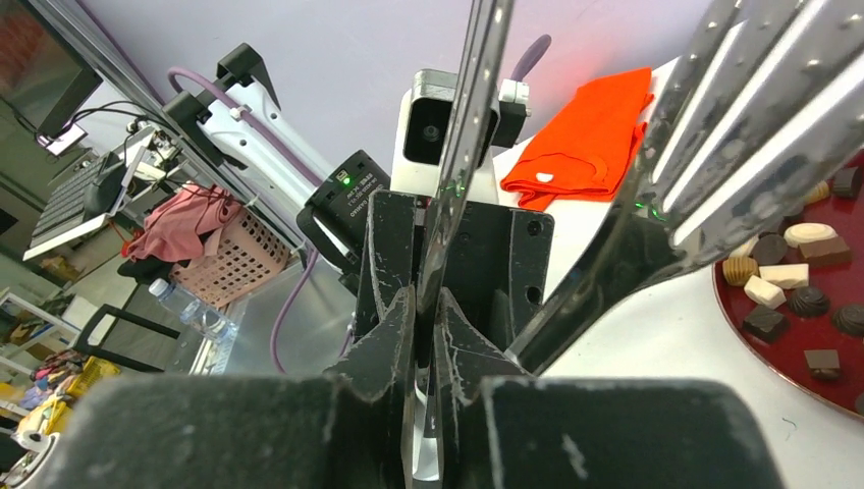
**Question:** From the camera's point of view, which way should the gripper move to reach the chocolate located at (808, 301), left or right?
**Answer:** right

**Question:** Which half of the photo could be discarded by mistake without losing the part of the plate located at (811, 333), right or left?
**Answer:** left

